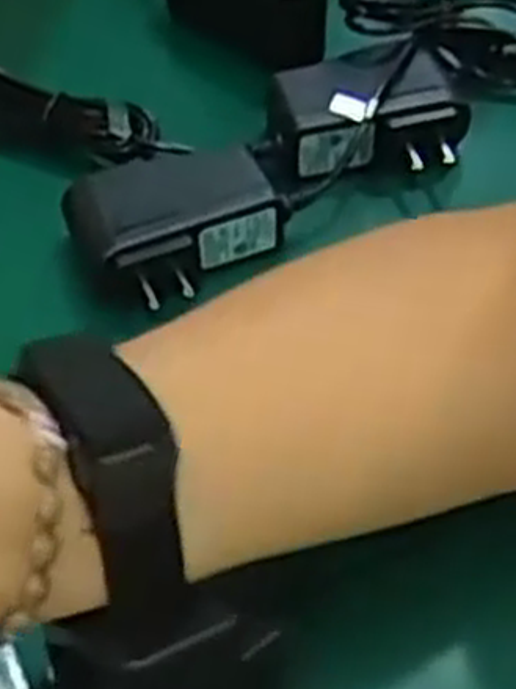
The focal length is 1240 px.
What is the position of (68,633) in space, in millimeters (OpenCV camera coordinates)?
(-44, 67, 287)

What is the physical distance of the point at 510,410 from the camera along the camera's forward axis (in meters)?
0.337

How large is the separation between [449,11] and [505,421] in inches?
8.56

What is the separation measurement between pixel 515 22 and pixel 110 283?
20.0 centimetres

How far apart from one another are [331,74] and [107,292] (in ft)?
0.404

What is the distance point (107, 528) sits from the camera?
27.5 cm

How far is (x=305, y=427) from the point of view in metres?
0.325

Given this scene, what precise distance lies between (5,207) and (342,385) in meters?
0.211

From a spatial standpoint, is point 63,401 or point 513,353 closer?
point 63,401

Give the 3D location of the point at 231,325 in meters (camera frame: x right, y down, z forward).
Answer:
(-0.007, -0.005, 0.321)

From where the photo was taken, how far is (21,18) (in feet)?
1.769

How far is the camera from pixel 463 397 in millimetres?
333

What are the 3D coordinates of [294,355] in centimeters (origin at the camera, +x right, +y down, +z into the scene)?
(0.9, 0.3, 32.2)

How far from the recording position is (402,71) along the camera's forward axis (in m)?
0.480

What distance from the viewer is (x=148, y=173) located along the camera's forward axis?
0.450 m

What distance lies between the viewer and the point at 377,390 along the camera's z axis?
32.7 centimetres

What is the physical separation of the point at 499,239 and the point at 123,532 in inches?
5.55

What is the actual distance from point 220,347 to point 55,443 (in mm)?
64

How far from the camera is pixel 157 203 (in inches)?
17.31
